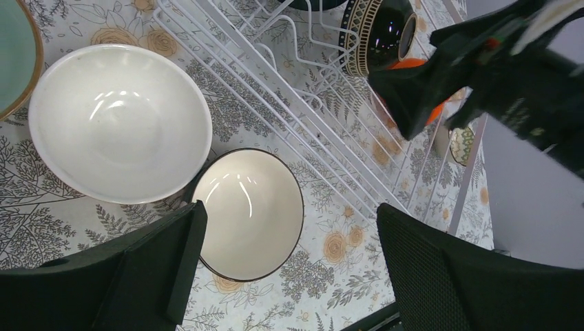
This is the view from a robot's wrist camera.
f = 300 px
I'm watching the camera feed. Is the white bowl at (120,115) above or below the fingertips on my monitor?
The white bowl at (120,115) appears above the fingertips in the image.
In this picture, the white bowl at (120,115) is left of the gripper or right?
It's left for the white bowl at (120,115).
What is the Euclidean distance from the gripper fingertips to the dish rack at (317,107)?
Around 26.6 cm, I'd say.
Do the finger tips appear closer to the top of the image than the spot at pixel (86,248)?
Yes.
